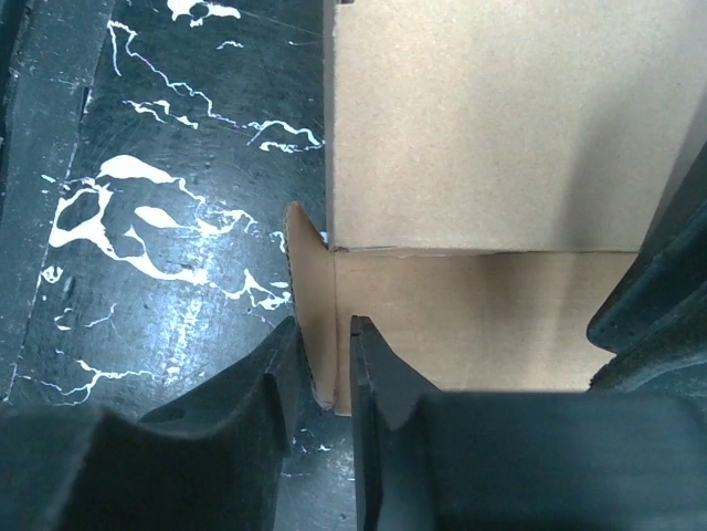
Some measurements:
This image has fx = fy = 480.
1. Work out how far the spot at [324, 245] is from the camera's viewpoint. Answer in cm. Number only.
17
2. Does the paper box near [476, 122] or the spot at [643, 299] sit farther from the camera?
paper box near [476, 122]
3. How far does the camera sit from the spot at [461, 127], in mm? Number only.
178
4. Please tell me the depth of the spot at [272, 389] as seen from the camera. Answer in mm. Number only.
91
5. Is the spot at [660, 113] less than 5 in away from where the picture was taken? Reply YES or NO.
NO
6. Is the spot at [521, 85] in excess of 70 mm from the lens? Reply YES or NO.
YES
